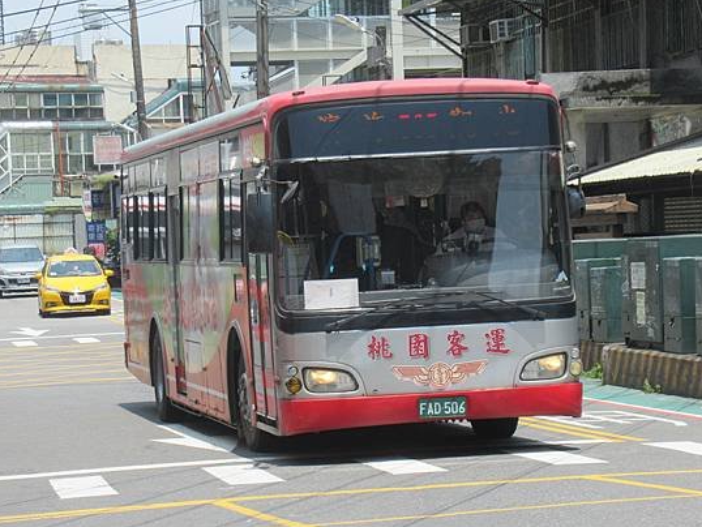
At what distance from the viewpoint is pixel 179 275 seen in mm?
16917

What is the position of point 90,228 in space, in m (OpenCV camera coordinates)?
(-10.95, -1.45, 69.71)

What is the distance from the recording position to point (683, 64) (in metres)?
28.4

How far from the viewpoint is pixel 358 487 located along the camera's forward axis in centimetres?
1160

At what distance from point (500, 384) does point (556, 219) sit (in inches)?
54.2

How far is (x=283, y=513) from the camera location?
10.5 meters

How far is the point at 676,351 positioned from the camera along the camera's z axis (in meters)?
18.5

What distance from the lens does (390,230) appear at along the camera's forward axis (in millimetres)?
12813

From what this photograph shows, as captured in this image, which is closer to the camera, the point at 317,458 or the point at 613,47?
the point at 317,458

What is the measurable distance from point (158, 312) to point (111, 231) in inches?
1993

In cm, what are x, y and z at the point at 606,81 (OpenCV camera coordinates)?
(428, -306, 2785)

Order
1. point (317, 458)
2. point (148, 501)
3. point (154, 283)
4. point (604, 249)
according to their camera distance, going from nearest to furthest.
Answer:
point (148, 501) → point (317, 458) → point (154, 283) → point (604, 249)

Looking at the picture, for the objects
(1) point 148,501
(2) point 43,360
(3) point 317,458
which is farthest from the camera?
(2) point 43,360

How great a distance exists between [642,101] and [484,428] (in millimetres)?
14374

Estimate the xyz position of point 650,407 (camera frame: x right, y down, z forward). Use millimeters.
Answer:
(3147, 1515, 17435)

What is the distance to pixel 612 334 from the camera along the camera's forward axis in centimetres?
2067

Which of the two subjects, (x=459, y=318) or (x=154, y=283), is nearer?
(x=459, y=318)

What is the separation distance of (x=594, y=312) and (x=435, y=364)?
8387mm

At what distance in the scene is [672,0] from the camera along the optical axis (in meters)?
28.3

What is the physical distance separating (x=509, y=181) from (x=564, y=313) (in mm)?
1126

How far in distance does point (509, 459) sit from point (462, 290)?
1.37 metres

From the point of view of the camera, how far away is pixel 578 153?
30384 mm

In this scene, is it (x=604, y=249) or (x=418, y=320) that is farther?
(x=604, y=249)
